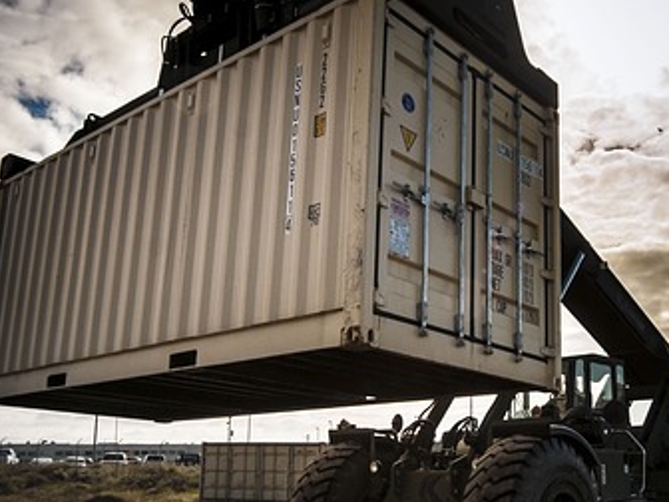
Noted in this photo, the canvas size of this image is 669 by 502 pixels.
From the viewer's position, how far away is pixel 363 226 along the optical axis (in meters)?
5.38

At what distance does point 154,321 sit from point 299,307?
1670mm

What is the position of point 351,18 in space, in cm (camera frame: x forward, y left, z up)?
(596, -13, 163)

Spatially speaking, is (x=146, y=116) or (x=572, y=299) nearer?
(x=146, y=116)

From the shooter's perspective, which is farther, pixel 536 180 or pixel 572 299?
pixel 572 299

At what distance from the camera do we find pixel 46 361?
7860 millimetres

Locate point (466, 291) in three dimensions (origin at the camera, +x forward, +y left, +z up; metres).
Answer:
(6.28, -1.03, -0.32)

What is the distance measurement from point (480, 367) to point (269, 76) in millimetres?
2780

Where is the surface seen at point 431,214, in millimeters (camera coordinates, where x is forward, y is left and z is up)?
(6080, -723, 274)

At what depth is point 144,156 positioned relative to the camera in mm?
7489

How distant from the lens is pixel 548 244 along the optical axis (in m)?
7.32

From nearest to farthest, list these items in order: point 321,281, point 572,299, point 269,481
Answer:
point 321,281
point 572,299
point 269,481

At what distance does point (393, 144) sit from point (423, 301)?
3.70 feet

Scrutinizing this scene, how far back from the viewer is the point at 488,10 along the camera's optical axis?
7.17m

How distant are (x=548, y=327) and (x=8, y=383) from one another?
17.3 feet

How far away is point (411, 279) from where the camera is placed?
5.79 m

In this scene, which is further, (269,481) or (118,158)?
(269,481)

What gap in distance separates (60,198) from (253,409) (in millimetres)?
2804

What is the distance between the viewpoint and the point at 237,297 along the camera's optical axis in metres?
6.15

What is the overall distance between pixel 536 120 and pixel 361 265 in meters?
3.06

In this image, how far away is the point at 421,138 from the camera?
6100 mm

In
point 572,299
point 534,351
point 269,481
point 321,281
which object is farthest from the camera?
point 269,481

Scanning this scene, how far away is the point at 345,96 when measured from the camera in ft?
19.1
